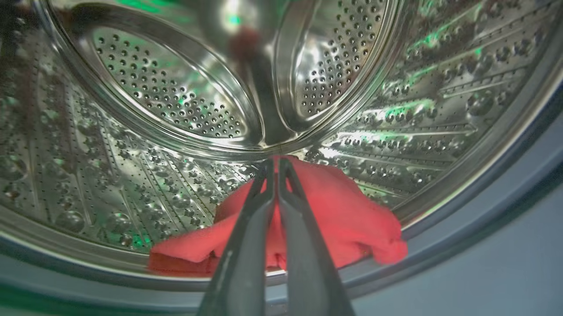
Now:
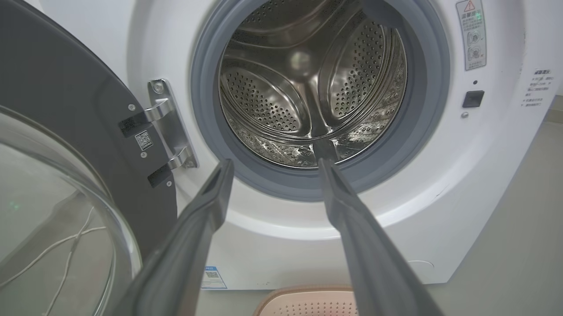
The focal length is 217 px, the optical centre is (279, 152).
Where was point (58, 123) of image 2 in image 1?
out of view
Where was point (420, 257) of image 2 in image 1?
out of view
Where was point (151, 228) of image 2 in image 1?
out of view
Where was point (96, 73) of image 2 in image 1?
out of view
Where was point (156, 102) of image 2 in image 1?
out of view
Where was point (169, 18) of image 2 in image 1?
out of view
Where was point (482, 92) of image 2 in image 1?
out of view
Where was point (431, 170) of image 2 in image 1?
out of view
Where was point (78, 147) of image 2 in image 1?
out of view
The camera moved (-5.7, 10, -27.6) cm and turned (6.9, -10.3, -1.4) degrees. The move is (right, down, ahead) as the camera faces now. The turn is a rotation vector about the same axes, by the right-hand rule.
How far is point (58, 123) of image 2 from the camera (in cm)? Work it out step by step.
Same point in image 1: out of view, so can't triangulate
Estimated depth ~ 18.5 cm
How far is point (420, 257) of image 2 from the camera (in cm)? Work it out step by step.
Same point in image 1: out of view, so can't triangulate
Estimated depth ~ 43.7 cm
